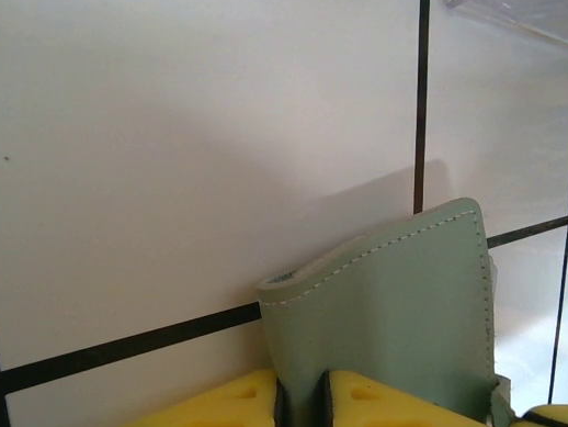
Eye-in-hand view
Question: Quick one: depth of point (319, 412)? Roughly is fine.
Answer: 86 millimetres

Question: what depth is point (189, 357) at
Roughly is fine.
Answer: 84 millimetres

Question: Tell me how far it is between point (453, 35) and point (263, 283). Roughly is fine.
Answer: 85 millimetres

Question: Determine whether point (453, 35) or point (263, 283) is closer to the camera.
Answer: Point (263, 283)

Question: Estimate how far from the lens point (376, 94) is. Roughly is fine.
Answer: 104 millimetres

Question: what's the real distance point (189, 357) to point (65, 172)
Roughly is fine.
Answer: 41 millimetres

